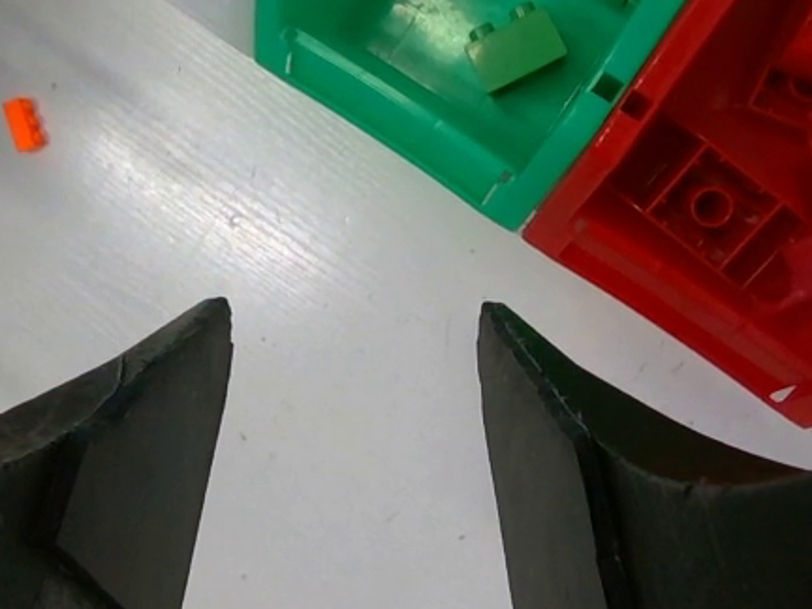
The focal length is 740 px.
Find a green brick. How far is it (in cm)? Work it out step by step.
Pixel: (506, 55)
Edges: (474, 66), (553, 27)
Size in pixels = √((553 − 474)² + (66 − 27)²) = 88 px
Physical size ≈ 3.0 cm
Depth = focal length × physical size / size in pixels = 740 × 3.0 / 88 = 25.2 cm
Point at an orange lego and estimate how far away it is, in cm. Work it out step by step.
Pixel: (21, 115)
Edges: (16, 98), (33, 151)
Size in pixels = √((33 − 16)² + (151 − 98)²) = 56 px
Physical size ≈ 2.6 cm
Depth = focal length × physical size / size in pixels = 740 × 2.6 / 56 = 34.4 cm
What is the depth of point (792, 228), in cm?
24.6
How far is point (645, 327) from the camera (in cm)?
29.2
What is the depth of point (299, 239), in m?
0.322
